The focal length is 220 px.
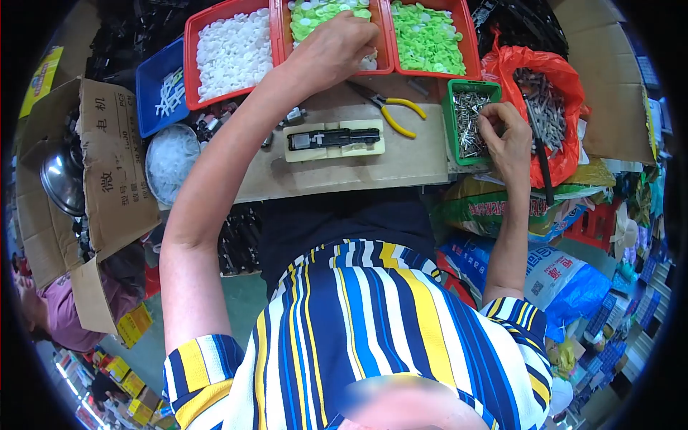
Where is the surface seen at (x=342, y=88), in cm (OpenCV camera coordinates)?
(-0.4, -17.4, 28.3)

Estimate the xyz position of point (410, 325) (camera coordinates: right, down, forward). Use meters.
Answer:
(0.063, 0.112, 0.185)

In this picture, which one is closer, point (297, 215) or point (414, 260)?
point (414, 260)

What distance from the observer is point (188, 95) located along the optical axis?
0.22m

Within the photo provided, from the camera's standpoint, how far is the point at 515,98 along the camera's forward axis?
235 mm

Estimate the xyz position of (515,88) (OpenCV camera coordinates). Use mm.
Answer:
(283, -200, 242)

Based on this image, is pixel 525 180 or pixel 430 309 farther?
pixel 525 180

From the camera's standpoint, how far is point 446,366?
0.478 feet

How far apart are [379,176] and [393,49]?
0.18m

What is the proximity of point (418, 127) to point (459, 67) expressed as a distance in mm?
126

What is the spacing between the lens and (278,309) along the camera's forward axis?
231 mm

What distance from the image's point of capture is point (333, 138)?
282 mm

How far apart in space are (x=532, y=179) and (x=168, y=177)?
623 millimetres

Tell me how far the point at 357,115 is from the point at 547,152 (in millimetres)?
413

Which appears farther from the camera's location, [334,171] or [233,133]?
[334,171]

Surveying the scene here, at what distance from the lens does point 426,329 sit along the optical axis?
177mm

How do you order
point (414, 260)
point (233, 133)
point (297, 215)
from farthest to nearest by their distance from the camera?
point (297, 215), point (414, 260), point (233, 133)

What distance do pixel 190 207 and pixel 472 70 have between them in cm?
40.9

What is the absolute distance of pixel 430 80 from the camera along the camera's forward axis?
0.29 metres

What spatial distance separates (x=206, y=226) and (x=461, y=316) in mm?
278

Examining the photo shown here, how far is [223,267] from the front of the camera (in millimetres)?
630

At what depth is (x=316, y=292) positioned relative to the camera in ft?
0.74

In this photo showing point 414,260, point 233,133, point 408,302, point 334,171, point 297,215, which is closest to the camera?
point 233,133
